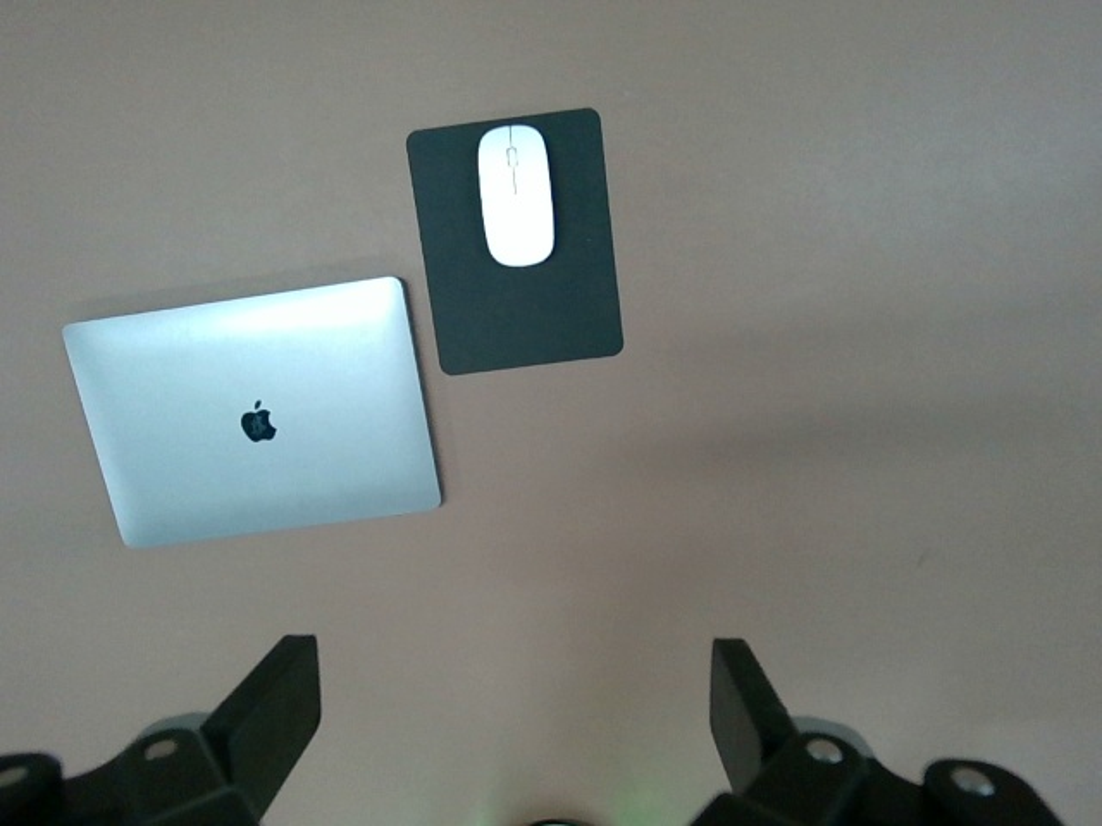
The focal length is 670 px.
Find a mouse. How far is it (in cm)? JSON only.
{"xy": [513, 172], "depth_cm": 54.4}
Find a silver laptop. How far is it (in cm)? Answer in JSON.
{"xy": [269, 412], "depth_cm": 59.6}
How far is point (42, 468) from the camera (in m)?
0.611
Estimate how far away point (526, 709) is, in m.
0.666
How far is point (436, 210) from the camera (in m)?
0.569
